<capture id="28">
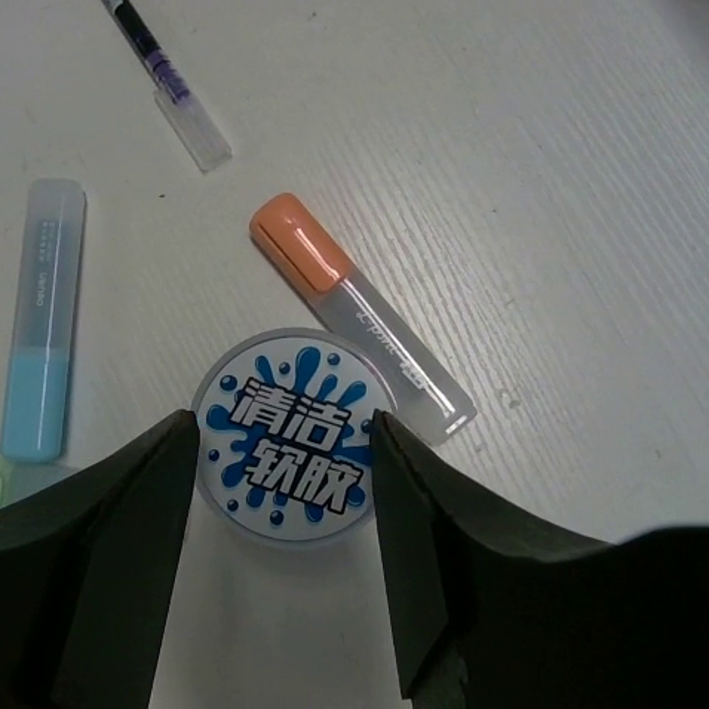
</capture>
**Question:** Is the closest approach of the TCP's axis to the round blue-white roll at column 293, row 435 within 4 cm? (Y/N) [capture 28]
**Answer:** Y

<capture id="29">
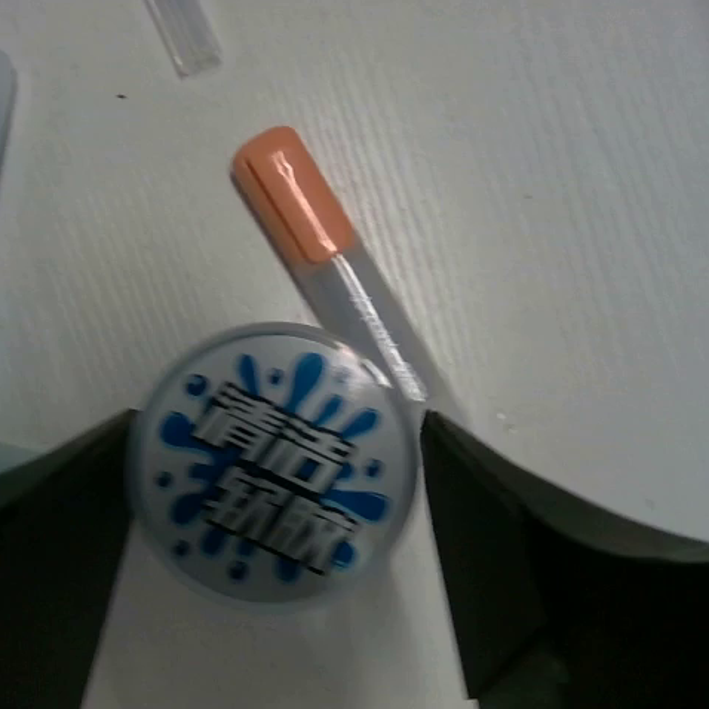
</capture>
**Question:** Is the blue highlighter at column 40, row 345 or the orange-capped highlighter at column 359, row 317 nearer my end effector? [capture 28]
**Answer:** the orange-capped highlighter

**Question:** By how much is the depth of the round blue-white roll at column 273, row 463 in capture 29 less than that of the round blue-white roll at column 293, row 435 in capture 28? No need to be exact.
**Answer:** 4 cm

